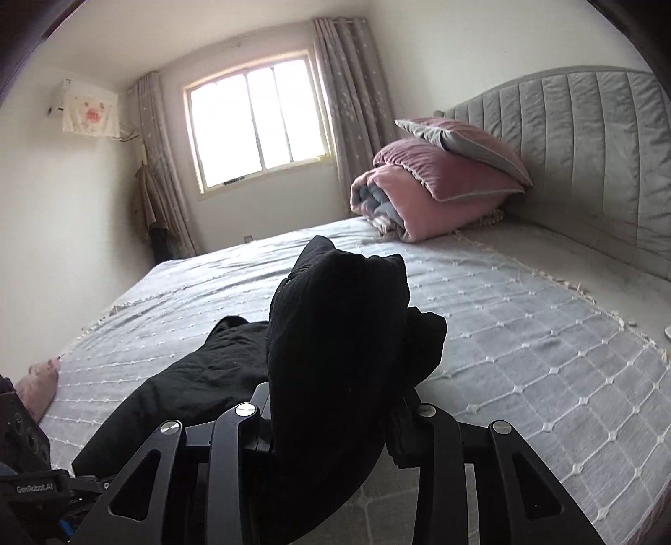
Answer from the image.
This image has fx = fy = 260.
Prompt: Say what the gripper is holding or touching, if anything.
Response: The gripper is holding a piece of black fabric.

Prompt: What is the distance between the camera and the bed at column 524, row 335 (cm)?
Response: 33.2cm.

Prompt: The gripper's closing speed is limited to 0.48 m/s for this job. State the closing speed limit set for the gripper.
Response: The closing speed limit is 0.48 m/s.

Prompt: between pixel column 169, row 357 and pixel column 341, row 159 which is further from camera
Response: Pixel column 341, row 159.

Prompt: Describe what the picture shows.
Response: A gripper holds a bunched black cloth over a bed with a light grey cover, with pink and grey bedding stacked near the headboard and a bright curtained window behind.

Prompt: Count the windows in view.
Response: One window

